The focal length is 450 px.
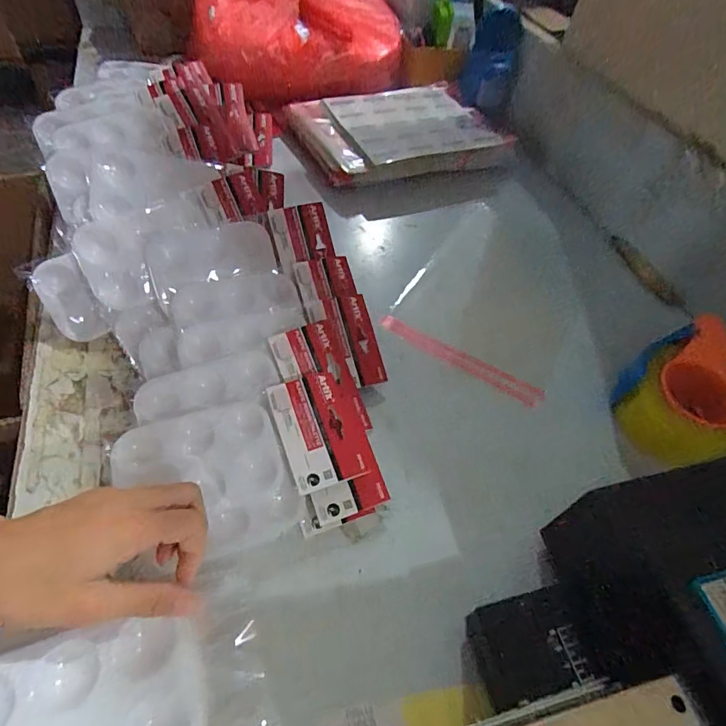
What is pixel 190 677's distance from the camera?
262mm

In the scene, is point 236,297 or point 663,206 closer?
point 236,297

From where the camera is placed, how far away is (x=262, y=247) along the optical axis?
1.576 feet

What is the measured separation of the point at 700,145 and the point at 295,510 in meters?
0.68

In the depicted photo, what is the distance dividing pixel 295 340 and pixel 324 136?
16.37 inches

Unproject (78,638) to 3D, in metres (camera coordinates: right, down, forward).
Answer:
(-0.161, 0.156, 0.256)

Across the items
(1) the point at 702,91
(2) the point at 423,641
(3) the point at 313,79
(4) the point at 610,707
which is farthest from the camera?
(3) the point at 313,79

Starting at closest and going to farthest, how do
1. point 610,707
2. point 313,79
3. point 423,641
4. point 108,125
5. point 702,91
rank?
point 610,707 → point 423,641 → point 108,125 → point 702,91 → point 313,79

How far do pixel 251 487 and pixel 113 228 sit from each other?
0.28 meters

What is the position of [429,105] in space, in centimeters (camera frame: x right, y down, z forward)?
(11.0, -42.8, 75.3)

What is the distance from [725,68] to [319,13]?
54.4 cm

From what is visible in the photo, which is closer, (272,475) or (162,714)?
(162,714)

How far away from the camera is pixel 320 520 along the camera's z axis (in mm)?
373

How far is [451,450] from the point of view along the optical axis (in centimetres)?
44.4

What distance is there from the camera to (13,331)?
72.4 cm

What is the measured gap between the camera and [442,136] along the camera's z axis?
692 millimetres

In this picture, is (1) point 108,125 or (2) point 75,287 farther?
(1) point 108,125

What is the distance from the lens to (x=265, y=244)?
481mm

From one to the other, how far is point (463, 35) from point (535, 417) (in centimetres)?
71.0

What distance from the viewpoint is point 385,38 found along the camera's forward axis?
0.76m

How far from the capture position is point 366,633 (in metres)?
0.34

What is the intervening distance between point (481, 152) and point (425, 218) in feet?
0.49

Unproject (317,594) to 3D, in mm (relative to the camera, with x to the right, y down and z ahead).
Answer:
(-35, 178, 347)
